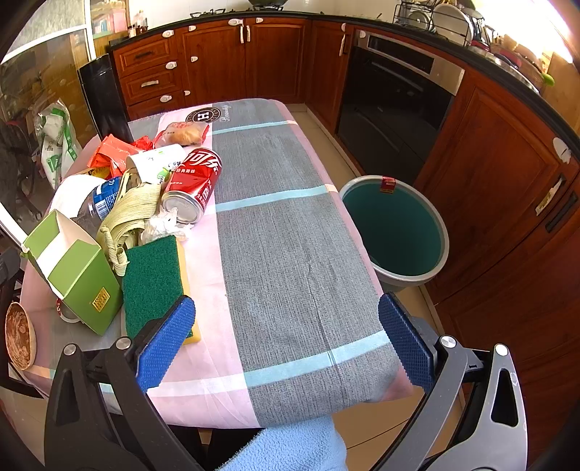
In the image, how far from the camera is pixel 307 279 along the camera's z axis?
0.769 ft

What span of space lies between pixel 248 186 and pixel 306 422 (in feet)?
0.995

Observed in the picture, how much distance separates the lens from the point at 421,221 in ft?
1.369

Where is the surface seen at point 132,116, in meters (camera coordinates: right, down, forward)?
(-1.049, -0.790, 1.085)

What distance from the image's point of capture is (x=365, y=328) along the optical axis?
0.203m

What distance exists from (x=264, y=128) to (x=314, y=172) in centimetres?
16.3

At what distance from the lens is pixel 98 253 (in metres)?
0.137

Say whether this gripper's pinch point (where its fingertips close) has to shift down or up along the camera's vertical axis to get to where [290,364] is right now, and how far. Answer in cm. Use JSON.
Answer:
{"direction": "down", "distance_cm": 8.5}

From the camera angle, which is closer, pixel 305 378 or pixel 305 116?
pixel 305 378

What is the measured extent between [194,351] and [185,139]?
350 mm

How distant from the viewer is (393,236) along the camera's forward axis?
49.7 cm

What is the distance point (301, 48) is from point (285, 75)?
223mm

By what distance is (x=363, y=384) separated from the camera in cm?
16.9

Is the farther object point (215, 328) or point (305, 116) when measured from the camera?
point (305, 116)

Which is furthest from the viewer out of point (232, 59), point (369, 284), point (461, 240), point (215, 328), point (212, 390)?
point (232, 59)

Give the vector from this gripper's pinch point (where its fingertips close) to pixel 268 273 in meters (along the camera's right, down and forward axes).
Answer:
(-0.021, 0.006, 0.106)

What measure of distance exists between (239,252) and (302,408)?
7.05 inches

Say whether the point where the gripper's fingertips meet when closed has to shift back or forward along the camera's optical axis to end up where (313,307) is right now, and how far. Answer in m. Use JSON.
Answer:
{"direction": "forward", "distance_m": 0.088}

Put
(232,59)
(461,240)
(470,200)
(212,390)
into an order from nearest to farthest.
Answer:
(212,390)
(470,200)
(461,240)
(232,59)

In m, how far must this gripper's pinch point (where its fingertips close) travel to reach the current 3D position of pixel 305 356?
0.099

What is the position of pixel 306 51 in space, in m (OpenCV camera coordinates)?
(0.126, -1.154, 1.067)

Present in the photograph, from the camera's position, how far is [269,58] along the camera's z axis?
1082 millimetres

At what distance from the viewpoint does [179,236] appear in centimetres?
23.6

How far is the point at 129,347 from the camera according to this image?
61 millimetres

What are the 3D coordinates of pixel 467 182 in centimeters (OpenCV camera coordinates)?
(47.0, -13.4, 42.9)

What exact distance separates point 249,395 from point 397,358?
0.151 metres

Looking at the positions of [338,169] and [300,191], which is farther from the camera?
[338,169]
